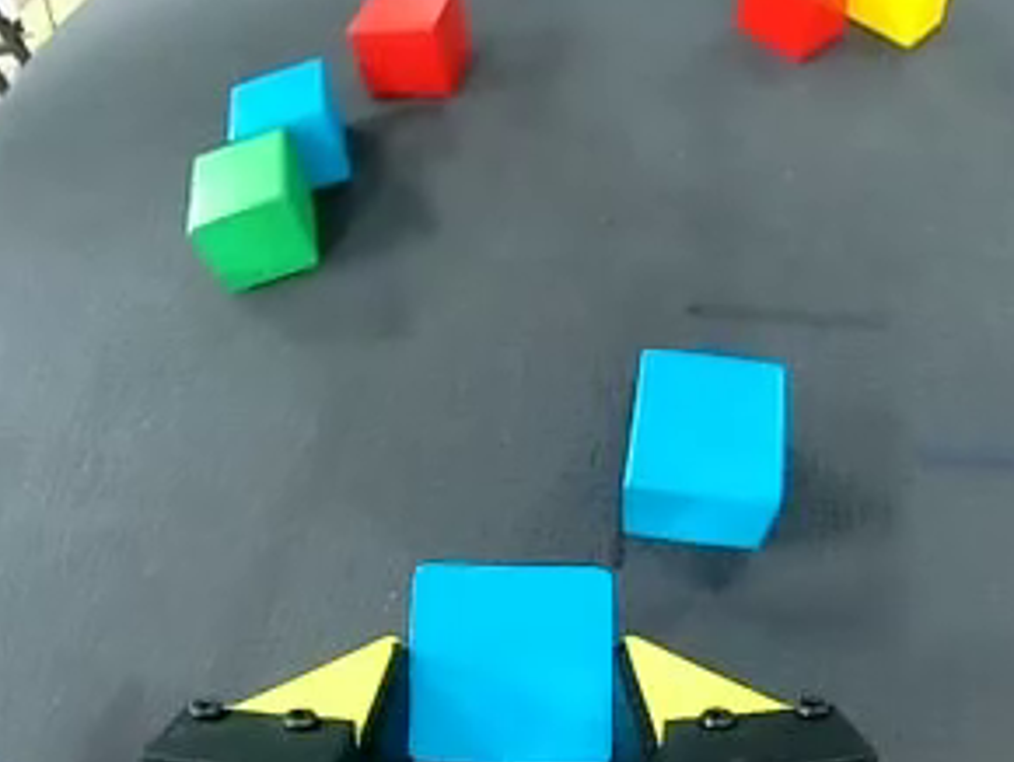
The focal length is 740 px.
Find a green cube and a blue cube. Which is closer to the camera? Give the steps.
Green cube: at (253, 228), depth ≈ 18.7 cm
Blue cube: at (704, 473), depth ≈ 13.2 cm
Depths: 13.2 < 18.7
Answer: blue cube
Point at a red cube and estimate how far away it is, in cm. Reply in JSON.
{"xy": [410, 29], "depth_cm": 21.3}
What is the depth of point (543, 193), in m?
0.21
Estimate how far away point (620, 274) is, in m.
0.19
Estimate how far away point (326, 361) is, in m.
0.19
